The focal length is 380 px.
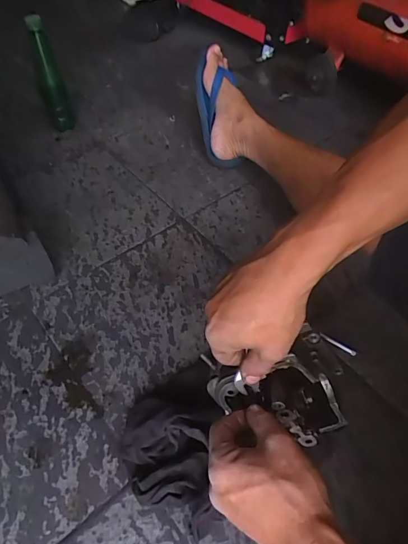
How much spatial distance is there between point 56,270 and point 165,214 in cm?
21.6

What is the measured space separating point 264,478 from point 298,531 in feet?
0.127

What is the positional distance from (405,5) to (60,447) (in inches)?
37.50

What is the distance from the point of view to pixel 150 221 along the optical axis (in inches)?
27.56

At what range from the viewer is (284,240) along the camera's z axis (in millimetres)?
289

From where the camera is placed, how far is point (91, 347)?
54.5 centimetres

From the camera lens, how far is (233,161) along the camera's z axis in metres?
0.781

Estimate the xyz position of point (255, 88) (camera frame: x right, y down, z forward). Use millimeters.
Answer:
(141, -501, 1044)

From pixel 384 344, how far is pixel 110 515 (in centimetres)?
42.6

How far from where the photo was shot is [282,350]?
1.024ft

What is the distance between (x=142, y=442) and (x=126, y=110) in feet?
2.582

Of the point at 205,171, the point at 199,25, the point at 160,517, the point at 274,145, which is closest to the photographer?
the point at 160,517

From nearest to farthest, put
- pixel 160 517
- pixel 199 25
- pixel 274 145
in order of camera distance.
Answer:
pixel 160 517 → pixel 274 145 → pixel 199 25

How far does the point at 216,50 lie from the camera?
78.8 centimetres

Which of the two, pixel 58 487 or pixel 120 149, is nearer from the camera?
pixel 58 487

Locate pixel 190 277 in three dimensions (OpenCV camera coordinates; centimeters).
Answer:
(-2.2, 1.0, 62.4)

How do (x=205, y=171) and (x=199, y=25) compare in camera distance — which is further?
(x=199, y=25)

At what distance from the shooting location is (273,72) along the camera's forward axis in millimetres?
1044

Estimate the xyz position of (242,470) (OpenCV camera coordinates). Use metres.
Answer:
(0.029, 0.151, 0.293)

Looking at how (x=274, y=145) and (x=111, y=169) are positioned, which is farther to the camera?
(x=111, y=169)

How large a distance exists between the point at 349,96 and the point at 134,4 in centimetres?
106.3

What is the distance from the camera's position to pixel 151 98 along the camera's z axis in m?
1.016

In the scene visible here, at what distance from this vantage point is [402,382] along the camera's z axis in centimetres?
52.1
